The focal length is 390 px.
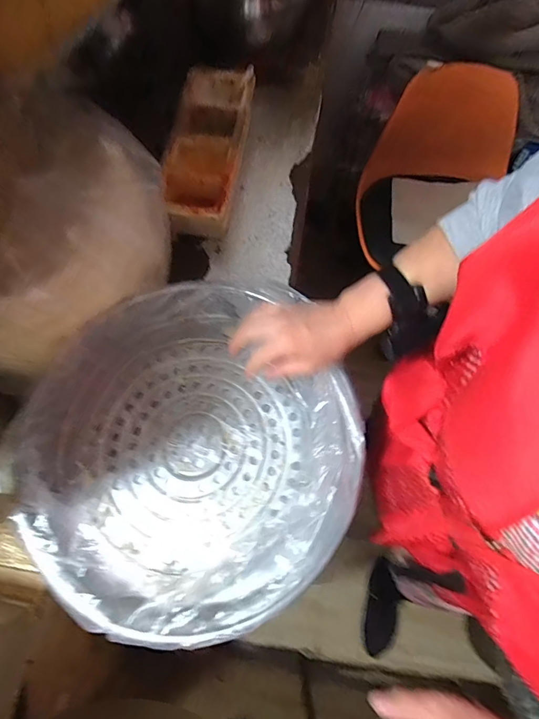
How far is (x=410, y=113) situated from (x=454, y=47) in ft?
0.49

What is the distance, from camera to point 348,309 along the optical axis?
0.41 m

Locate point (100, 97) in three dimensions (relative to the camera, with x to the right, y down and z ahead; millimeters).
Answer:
(-319, -492, 730)

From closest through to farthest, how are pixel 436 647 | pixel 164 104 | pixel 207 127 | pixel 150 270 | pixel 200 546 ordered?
1. pixel 200 546
2. pixel 150 270
3. pixel 207 127
4. pixel 164 104
5. pixel 436 647

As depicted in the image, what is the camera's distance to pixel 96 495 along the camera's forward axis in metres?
0.51

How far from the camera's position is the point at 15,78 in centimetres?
31.7

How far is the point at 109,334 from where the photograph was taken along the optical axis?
22.42 inches

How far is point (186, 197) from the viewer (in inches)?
25.80

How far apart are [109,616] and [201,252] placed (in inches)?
20.34

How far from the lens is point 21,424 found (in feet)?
1.60

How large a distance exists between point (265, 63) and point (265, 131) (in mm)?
161

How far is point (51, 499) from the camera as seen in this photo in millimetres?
435

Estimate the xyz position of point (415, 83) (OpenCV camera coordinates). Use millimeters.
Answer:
(319, -600, 845)

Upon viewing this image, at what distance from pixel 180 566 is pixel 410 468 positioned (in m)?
0.31

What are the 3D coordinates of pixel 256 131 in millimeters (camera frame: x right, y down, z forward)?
(-24, -419, 713)

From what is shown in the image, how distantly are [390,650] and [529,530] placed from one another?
3.783ft

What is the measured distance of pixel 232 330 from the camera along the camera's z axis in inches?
23.42

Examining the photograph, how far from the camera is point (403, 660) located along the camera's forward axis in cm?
108.0

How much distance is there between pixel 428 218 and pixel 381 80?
327 mm

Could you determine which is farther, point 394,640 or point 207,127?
point 394,640

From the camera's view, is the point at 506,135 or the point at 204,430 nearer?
the point at 204,430

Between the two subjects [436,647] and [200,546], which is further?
[436,647]

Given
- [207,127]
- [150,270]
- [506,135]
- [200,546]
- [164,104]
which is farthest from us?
[506,135]
